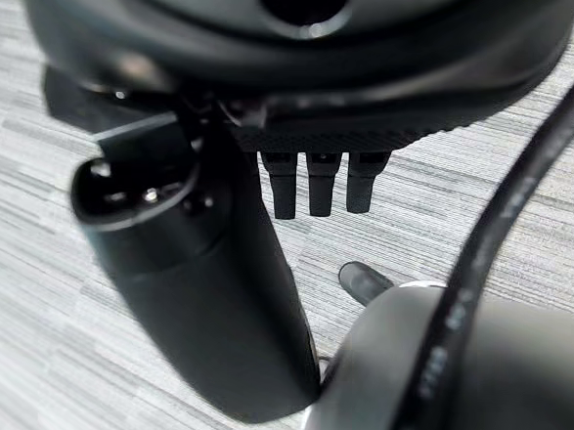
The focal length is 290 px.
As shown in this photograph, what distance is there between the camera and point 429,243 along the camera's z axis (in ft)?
1.766

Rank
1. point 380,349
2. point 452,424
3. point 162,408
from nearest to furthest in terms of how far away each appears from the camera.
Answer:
point 452,424 → point 380,349 → point 162,408

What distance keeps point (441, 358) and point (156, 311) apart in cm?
6.1

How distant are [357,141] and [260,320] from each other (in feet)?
0.164

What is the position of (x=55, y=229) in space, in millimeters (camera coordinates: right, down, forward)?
(-590, 36, 756)

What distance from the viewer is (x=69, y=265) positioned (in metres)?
0.733

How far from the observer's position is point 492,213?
9.4 centimetres

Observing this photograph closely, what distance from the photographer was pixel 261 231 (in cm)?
6.5

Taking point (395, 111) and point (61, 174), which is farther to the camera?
point (61, 174)

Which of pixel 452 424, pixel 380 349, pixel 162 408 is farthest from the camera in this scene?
pixel 162 408

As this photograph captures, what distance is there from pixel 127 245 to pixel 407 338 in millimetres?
80

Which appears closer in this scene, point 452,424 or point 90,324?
point 452,424

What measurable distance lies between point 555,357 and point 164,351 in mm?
99

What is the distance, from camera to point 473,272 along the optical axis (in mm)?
83

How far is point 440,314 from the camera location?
0.232 feet

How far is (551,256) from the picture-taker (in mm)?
497

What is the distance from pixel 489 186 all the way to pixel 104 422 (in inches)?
37.35

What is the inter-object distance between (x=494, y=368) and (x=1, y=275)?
109.1 cm

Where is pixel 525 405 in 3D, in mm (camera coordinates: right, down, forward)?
(55, 44, 67)

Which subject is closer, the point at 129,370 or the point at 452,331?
the point at 452,331

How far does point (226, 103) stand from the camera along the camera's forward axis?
56mm

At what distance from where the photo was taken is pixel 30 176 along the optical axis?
79.6cm

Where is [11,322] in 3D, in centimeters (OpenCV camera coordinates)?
(-71.9, 27.9, 76.5)
